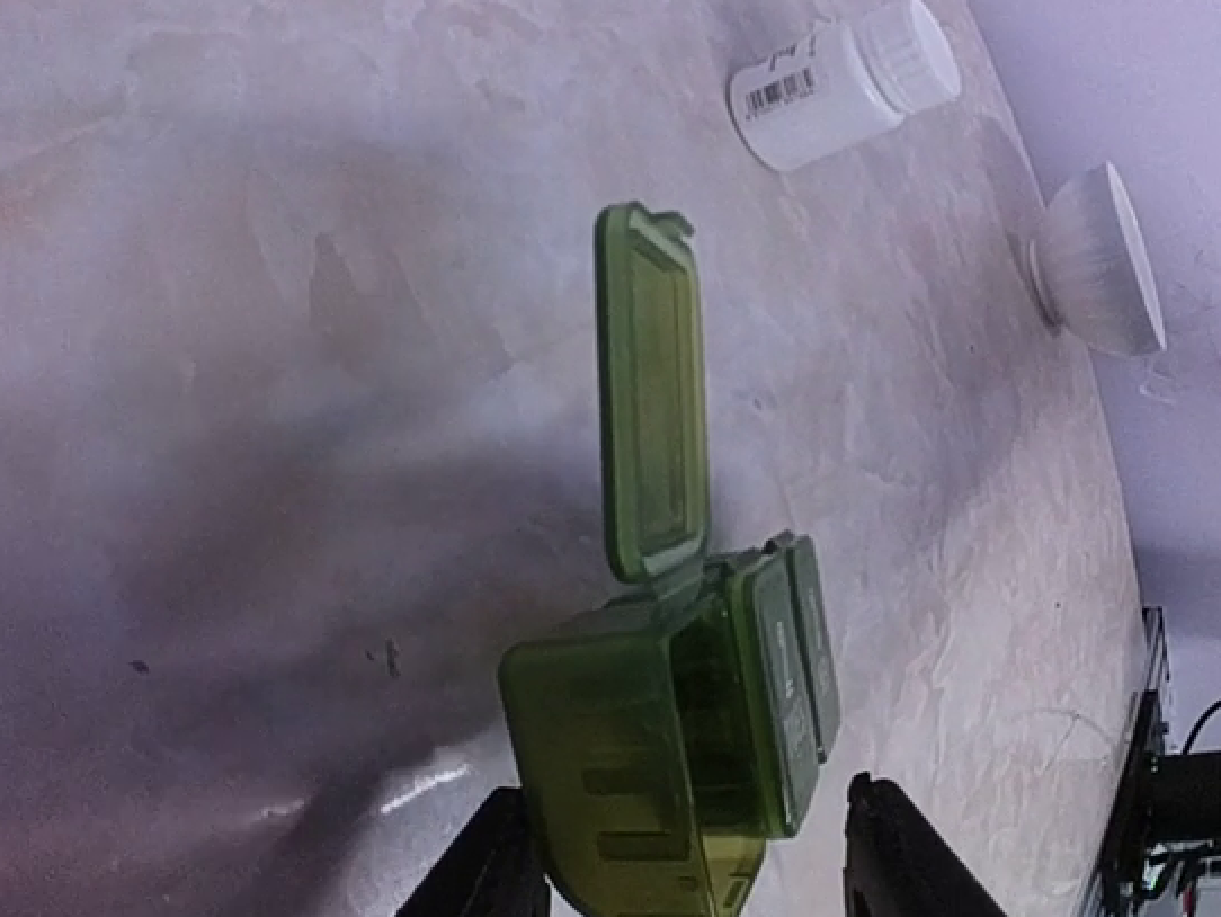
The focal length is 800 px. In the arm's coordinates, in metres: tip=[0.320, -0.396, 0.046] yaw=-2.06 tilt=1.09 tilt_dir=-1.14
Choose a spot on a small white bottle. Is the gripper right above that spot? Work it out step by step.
Small white bottle: pixel (834, 91)
Where the gripper would land: (519, 791)
Offset right in the picture ≈ 0.062 m
Offset up in the picture ≈ 0.159 m
Picture right, in the arm's axes = (cos(yaw), sin(yaw)) = (cos(-2.06), sin(-2.06)) = (-0.470, -0.883)
Picture up, in the arm's axes = (-sin(yaw), cos(yaw)) = (0.883, -0.470)
Move = offset right × picture right + offset up × picture up = 0.062 × (-0.470, -0.883) + 0.159 × (0.883, -0.470) = (0.111, -0.129) m
Goal = tip + move = (0.320, -0.396) + (0.111, -0.129) = (0.431, -0.525) m
Distance to move = √(0.111² + (-0.129)²) = 0.170 m
Lined up (within 0.02 m)? 0.170 ≥ 0.02, so no
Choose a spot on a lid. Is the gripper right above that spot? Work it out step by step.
Lid: pixel (649, 312)
Where the gripper would land: (519, 791)
Offset right in the picture ≈ -0.016 m (measured in the arm's xy plane; from this camera angle, the point appears right of the landing spot)
Offset up in the picture ≈ 0.062 m
Picture right, in the arm's axes = (cos(yaw), sin(yaw)) = (cos(-2.06), sin(-2.06)) = (-0.470, -0.883)
Picture up, in the arm's axes = (-sin(yaw), cos(yaw)) = (0.883, -0.470)
Move = offset right × picture right + offset up × picture up = -0.016 × (-0.470, -0.883) + 0.062 × (0.883, -0.470) = (0.062, -0.015) m
Goal = tip + move = (0.320, -0.396) + (0.062, -0.015) = (0.382, -0.411) m
Distance to move = √(0.062² + (-0.015)²) = 0.064 m
Lined up (within 0.02 m)? 0.064 ≥ 0.02, so no
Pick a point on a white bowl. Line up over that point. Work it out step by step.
White bowl: pixel (1091, 271)
Where the gripper would land: (519, 791)
Offset right in the picture ≈ 0.326 m
Offset up in the picture ≈ 0.216 m
Picture right, in the arm's axes = (cos(yaw), sin(yaw)) = (cos(-2.06), sin(-2.06)) = (-0.470, -0.883)
Picture up, in the arm's axes = (-sin(yaw), cos(yaw)) = (0.883, -0.470)
Move = offset right × picture right + offset up × picture up = 0.326 × (-0.470, -0.883) + 0.216 × (0.883, -0.470) = (0.038, -0.389) m
Goal = tip + move = (0.320, -0.396) + (0.038, -0.389) = (0.358, -0.785) m
Distance to move = √(0.038² + (-0.389)²) = 0.391 m
Already lined up (within 0.02 m)? 0.391 ≥ 0.02, so no
